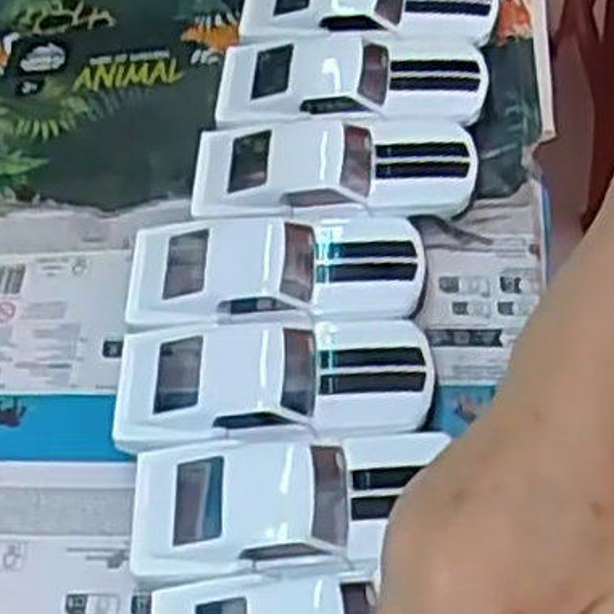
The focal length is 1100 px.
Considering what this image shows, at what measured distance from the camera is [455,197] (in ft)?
1.57

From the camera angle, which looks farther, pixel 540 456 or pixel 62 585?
pixel 62 585

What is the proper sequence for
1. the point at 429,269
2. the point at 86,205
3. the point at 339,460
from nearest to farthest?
the point at 339,460
the point at 429,269
the point at 86,205

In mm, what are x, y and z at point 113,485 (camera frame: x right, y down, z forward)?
(-79, 73, 460)

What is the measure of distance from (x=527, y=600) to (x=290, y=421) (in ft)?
0.60

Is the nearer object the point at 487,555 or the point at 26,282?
the point at 487,555

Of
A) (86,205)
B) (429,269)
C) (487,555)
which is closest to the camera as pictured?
(487,555)

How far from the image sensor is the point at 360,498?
1.367 ft

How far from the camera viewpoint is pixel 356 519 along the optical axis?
0.41 m

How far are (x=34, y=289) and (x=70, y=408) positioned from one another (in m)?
0.07

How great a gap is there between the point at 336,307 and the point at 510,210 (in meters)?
0.10

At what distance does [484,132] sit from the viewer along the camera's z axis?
513 mm

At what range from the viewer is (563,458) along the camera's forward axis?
0.28 meters

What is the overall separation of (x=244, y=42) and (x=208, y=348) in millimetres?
169

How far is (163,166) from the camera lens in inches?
21.05

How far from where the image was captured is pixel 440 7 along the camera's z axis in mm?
530

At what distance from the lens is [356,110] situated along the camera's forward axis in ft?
1.66

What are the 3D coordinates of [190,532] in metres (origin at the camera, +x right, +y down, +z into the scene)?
(-0.046, 0.089, 0.443)

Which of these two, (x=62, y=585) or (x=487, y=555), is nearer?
(x=487, y=555)

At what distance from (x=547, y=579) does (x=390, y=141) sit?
0.886 feet

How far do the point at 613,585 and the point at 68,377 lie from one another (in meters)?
0.29

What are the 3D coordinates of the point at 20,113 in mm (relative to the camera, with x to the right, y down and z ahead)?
(-150, -101, 575)

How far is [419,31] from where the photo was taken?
520 millimetres
